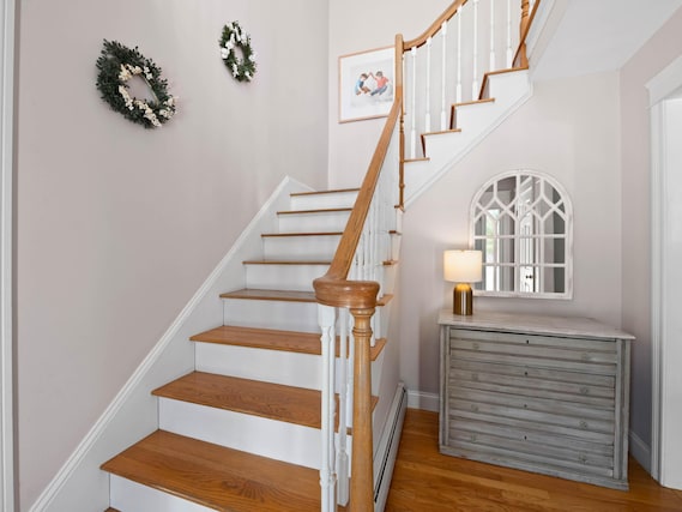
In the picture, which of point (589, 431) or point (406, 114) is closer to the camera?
point (589, 431)

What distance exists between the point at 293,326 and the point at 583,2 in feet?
7.05

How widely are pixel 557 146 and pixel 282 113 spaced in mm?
2105

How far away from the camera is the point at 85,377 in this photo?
48.4 inches

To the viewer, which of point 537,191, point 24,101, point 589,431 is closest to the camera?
point 24,101

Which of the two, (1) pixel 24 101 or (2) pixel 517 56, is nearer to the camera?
(1) pixel 24 101

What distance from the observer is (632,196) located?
195 cm

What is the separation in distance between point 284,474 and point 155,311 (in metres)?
0.95

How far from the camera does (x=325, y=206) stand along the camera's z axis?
2727 millimetres

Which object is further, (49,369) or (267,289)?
(267,289)

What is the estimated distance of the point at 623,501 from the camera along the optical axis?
1.59 metres

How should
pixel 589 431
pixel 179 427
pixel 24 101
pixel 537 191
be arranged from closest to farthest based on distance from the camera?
pixel 24 101, pixel 179 427, pixel 589 431, pixel 537 191

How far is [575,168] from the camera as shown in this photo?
216 centimetres

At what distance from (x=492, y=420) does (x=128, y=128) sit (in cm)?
243

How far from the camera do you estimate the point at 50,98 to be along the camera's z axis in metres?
1.12

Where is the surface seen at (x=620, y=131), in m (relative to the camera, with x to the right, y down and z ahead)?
(1.79, -0.80, 2.06)

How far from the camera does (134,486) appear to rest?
120cm

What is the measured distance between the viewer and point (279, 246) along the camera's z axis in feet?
7.64

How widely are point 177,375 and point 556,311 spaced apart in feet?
7.84

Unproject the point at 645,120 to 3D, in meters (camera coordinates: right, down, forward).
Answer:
(1.72, -0.77, 1.82)

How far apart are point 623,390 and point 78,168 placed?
2.72 metres

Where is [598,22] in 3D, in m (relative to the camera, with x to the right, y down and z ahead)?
(1.32, -1.20, 1.64)

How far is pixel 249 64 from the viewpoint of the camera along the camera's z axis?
7.27ft
